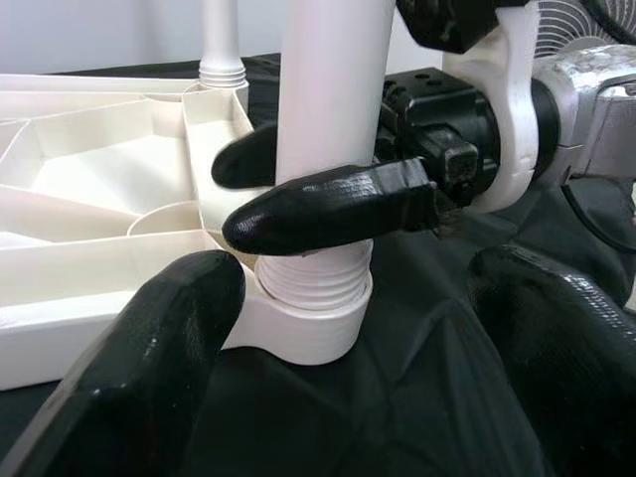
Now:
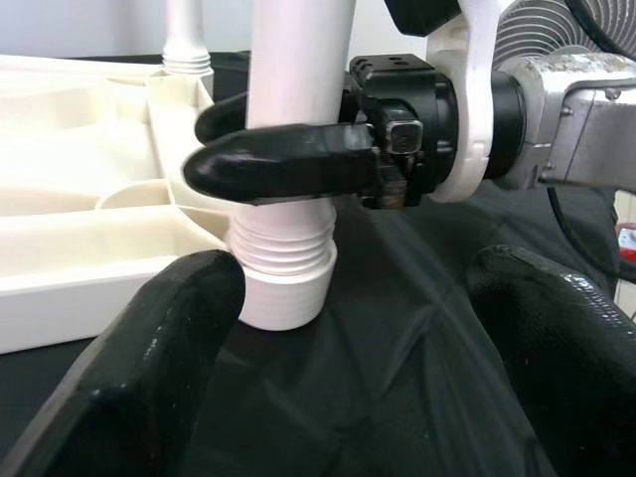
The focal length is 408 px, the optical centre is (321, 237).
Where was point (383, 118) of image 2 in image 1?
moved
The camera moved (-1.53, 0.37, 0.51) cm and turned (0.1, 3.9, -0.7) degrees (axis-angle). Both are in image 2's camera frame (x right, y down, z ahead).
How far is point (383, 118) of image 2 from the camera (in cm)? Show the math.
In image 1: it moved, so can't triangulate
Estimated depth ≈ 13.8 cm
